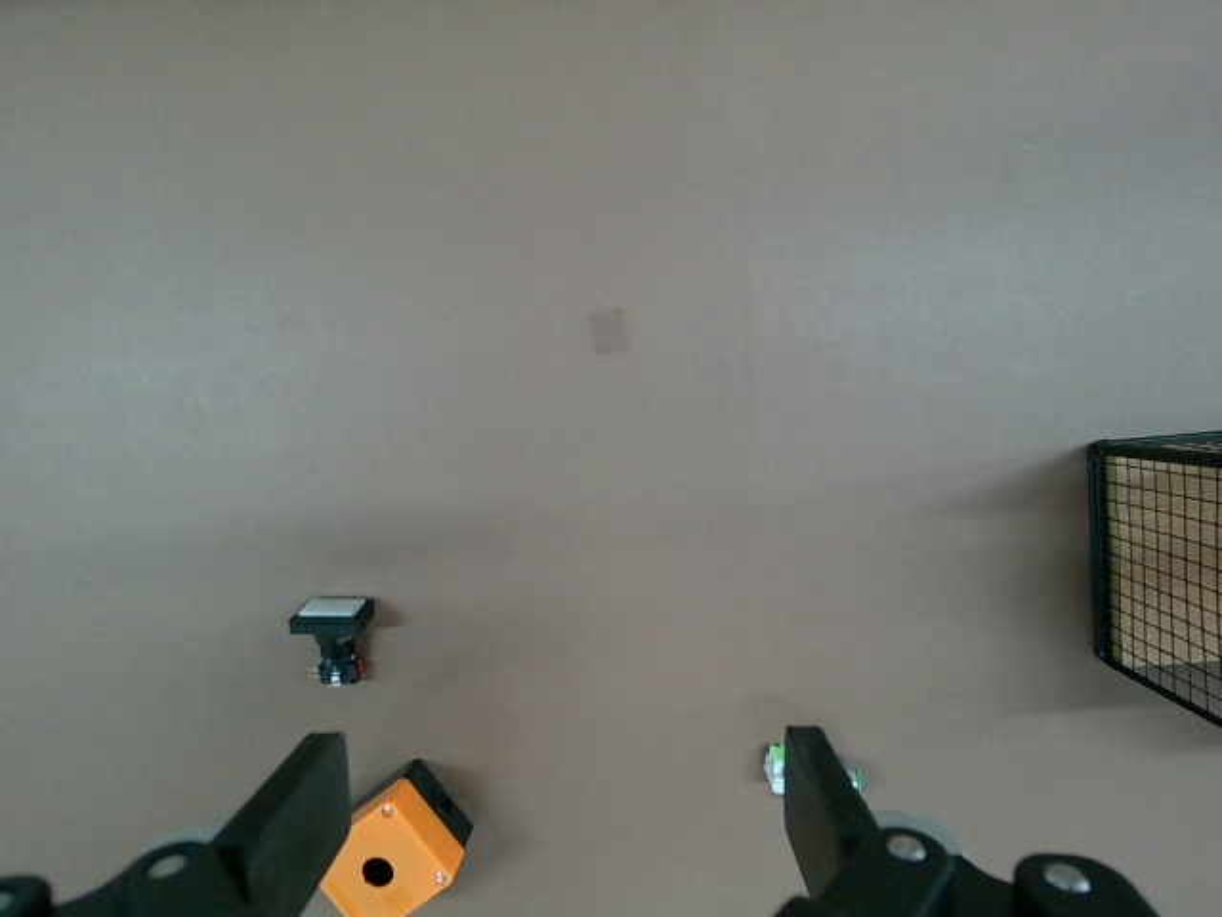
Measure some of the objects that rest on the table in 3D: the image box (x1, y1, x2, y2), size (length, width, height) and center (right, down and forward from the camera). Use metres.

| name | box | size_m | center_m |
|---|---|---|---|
| black plastic device | [288, 598, 374, 686] | [0.062, 0.049, 0.033] | [-0.198, 0.132, 0.530] |

